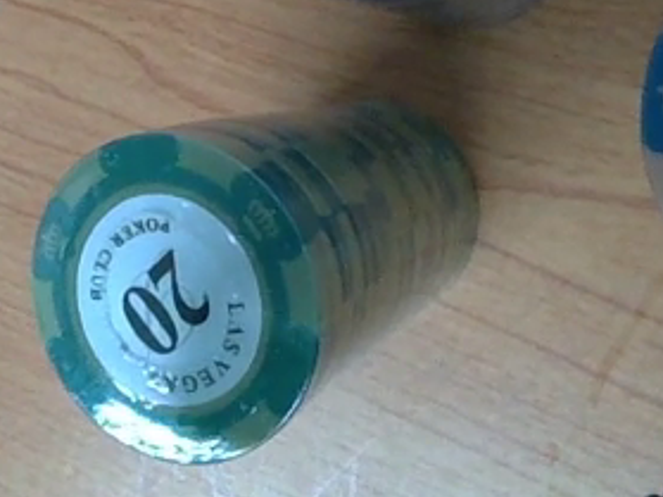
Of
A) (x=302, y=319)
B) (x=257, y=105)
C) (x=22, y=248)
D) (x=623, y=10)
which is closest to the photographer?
(x=302, y=319)

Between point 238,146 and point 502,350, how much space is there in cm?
7.8

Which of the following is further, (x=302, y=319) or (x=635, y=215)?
(x=635, y=215)

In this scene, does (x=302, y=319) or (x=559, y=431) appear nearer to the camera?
(x=302, y=319)

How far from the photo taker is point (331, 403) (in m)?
0.180

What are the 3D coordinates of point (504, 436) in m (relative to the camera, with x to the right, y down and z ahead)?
(0.030, 0.033, 0.169)

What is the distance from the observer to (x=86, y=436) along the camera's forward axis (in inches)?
7.97

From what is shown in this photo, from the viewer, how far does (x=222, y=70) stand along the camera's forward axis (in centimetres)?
17.7

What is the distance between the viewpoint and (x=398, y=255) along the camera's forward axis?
0.126 meters

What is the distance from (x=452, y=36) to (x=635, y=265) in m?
0.049

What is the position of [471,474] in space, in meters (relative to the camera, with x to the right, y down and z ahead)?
(0.025, 0.040, 0.172)

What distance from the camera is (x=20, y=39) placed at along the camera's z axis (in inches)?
7.57

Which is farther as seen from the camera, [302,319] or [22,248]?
[22,248]

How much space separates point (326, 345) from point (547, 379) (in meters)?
0.071

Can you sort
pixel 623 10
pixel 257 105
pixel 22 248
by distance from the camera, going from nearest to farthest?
pixel 623 10 → pixel 257 105 → pixel 22 248

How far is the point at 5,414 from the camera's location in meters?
0.210

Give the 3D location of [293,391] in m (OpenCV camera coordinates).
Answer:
(-0.004, 0.016, 0.105)

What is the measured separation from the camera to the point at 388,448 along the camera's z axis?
0.580 feet

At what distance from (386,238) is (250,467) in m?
0.083

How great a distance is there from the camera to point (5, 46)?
0.194 m

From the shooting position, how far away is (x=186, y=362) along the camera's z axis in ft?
0.361
